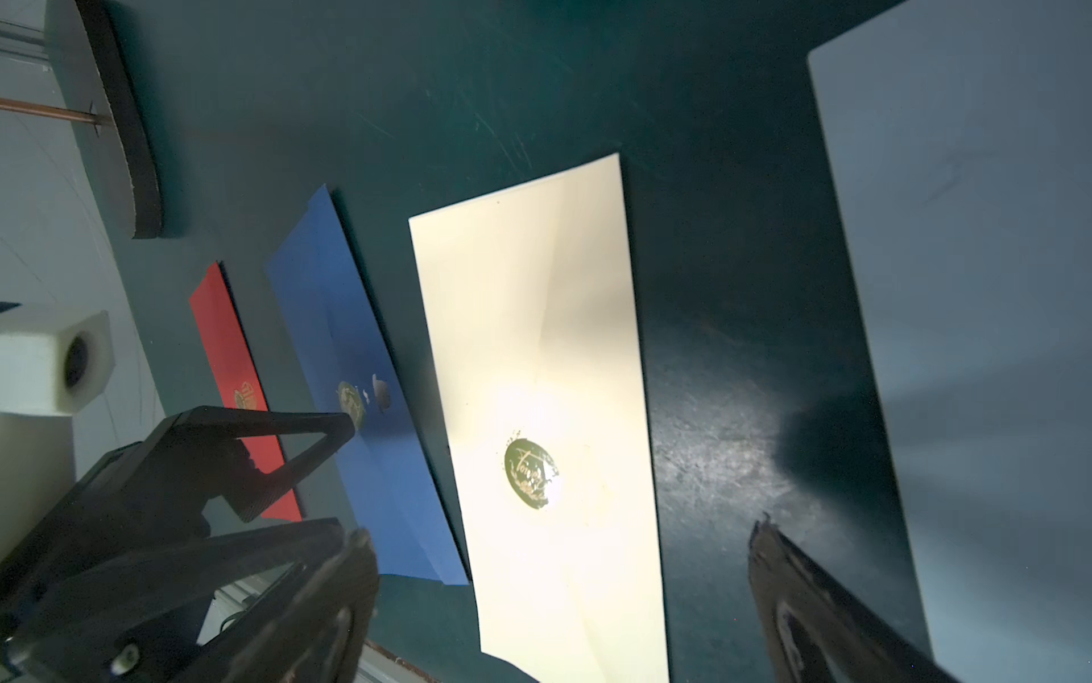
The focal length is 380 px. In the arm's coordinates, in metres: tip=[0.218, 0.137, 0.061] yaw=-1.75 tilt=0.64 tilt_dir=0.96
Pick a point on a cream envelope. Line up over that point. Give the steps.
Cream envelope: at (525, 252)
Where the gripper would land: (640, 459)
Error right in the image ≈ -0.050 m
Error up in the image ≈ 0.067 m
Image right, in the arm's axes = (cos(yaw), sin(yaw)) = (cos(-1.75), sin(-1.75)) = (-0.178, -0.984)
Image up, in the arm's axes = (-sin(yaw), cos(yaw)) = (0.984, -0.178)
Move = error right * image right + error up * image up = -0.050 * (-0.178, -0.984) + 0.067 * (0.984, -0.178) = (0.075, 0.037) m
Target = tip + move = (0.218, 0.137) + (0.075, 0.037) = (0.293, 0.174) m
Distance to move = sqrt(0.075^2 + 0.037^2) = 0.084 m
Lined up before moving (within 0.02 m)? 0.084 >= 0.02, so no
